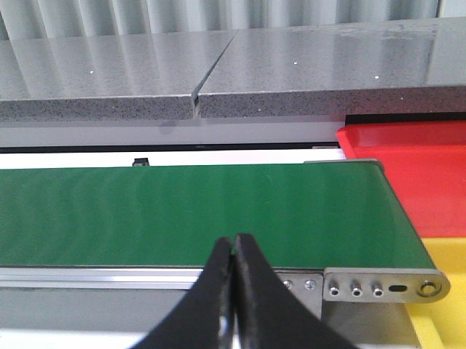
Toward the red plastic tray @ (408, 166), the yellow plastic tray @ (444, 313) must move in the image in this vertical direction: up.
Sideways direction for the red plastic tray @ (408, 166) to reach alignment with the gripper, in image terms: left.
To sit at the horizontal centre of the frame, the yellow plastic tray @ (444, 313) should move left.
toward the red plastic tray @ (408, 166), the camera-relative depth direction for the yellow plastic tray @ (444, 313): farther
